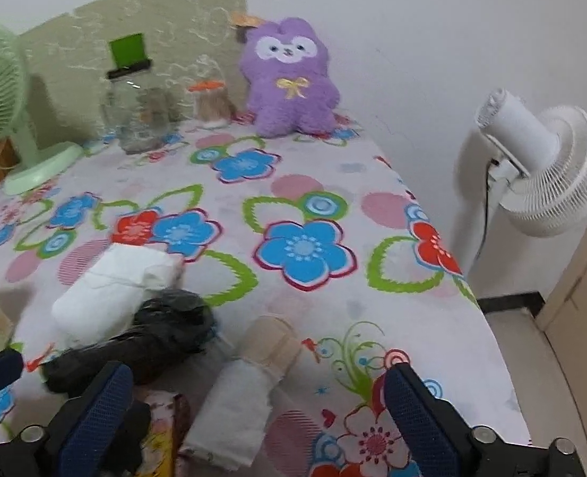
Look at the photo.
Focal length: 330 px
nearer of the rolled white-and-beige cloth at <250, 395> and the spot at pixel <37, 130>: the rolled white-and-beige cloth at <250, 395>
nearer the camera, the spot at pixel <91, 333> or the spot at pixel <170, 41>: the spot at pixel <91, 333>
distance between the rolled white-and-beige cloth at <250, 395> and the spot at pixel <37, 130>: 71.0 cm
the spot at pixel <76, 381> z-depth: 11.6 cm
